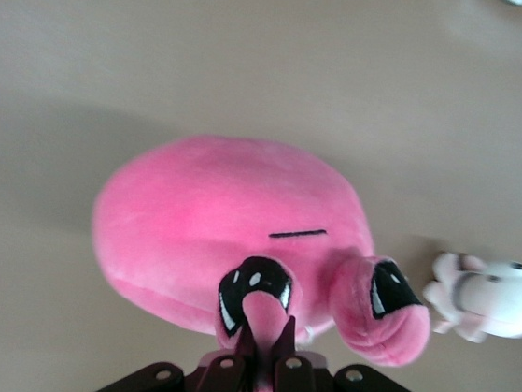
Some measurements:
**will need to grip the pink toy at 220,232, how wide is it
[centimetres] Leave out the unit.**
16.1

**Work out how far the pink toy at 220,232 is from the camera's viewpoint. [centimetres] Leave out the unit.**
18.9

